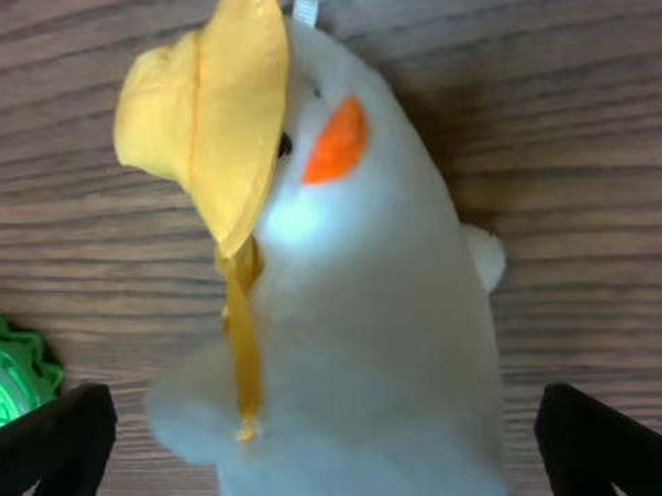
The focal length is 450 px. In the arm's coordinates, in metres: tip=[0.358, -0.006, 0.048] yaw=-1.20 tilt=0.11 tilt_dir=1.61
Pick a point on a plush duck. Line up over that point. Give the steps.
Plush duck: at (350, 248)
Going straight down, the gripper lands at: (317, 410)
Error right in the picture: about 0.005 m
Error up in the picture: about 0.036 m
Picture right, in the arm's axes = (cos(yaw), sin(yaw)) = (cos(-1.20), sin(-1.20)) = (0.362, -0.932)
Picture up, in the arm's axes = (-sin(yaw), cos(yaw)) = (0.932, 0.362)
Move = error right * picture right + error up * picture up = 0.005 * (0.362, -0.932) + 0.036 * (0.932, 0.362) = (0.035, 0.008) m
Goal = tip + move = (0.358, -0.006) + (0.035, 0.008) = (0.393, 0.002) m
Length of the move = sqrt(0.035^2 + 0.008^2) = 0.036 m
Lined up already (within 0.02 m)? 0.036 >= 0.02, so no
